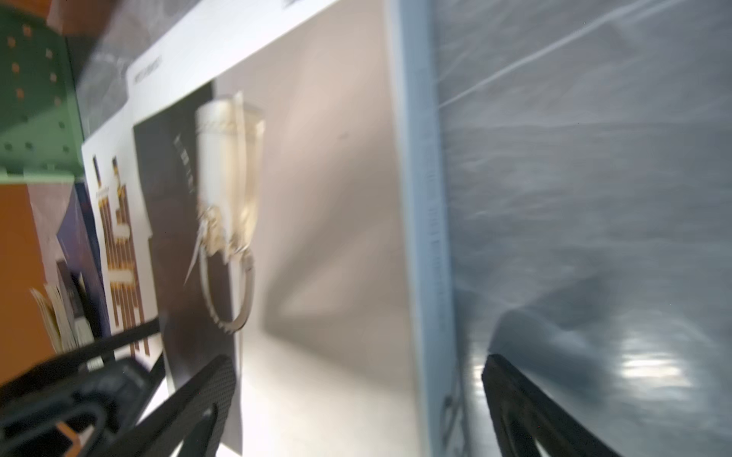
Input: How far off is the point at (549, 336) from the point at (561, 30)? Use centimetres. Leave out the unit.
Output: 9.8
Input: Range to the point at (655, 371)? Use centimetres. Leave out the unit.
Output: 7.9
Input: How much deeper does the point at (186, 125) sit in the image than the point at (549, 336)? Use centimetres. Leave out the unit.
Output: 3.4
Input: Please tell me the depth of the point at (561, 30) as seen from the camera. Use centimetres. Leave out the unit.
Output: 8.4
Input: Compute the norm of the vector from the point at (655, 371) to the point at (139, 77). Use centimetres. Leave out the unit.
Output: 26.3
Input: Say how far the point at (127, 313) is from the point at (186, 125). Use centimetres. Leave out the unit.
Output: 20.2
